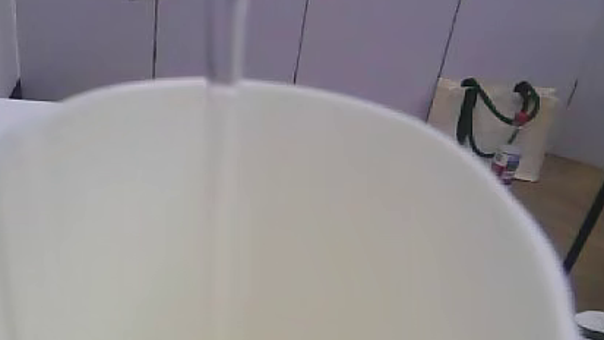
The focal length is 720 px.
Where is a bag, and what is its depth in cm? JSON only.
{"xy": [474, 112], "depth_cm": 178.7}
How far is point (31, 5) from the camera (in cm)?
159.9
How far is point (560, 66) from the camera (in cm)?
175.6
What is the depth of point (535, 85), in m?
1.774
